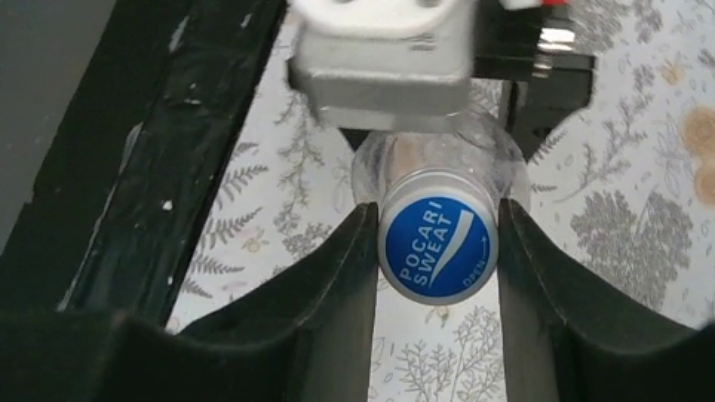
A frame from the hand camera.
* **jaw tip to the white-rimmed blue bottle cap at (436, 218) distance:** 0.016 metres.
